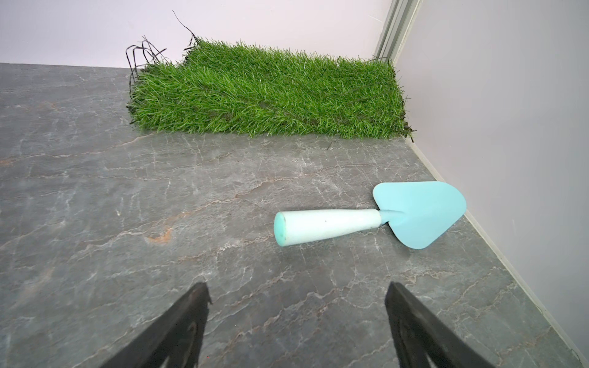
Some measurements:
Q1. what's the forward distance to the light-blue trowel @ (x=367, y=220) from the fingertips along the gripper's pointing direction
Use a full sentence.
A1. Counting only the direction the gripper points, the light-blue trowel @ (x=367, y=220) is ahead of the jaw tips by 9.3 cm.

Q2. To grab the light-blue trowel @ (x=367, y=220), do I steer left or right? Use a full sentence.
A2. To bring the tool in line with the light-blue trowel @ (x=367, y=220), nudge it right.

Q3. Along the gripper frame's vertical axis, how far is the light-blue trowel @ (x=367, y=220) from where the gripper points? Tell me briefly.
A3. It's 2.9 cm down in the gripper's frame.

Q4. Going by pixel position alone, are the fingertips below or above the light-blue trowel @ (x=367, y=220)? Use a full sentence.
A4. In the camera image, the fingertips are below the light-blue trowel @ (x=367, y=220).

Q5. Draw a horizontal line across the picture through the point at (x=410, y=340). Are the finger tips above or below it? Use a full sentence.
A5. The finger tips appear above the point at (x=410, y=340) in the picture.

